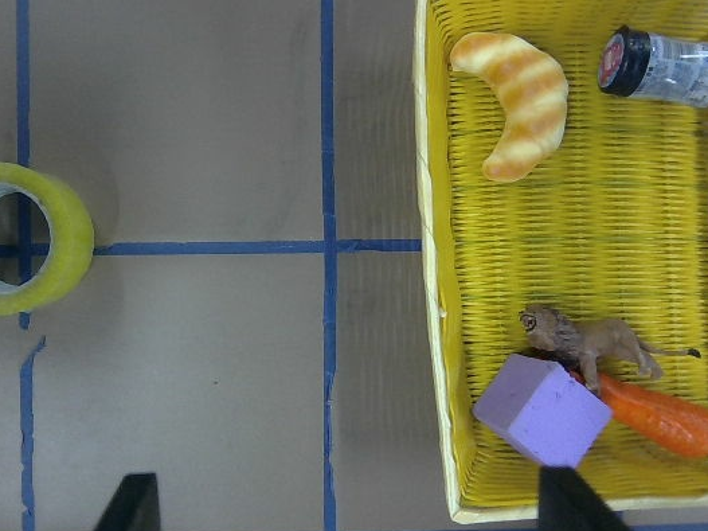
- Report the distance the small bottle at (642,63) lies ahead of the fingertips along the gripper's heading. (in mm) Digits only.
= 309
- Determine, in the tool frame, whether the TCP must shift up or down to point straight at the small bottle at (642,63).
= up
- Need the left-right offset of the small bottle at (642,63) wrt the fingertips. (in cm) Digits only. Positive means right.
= +23.4
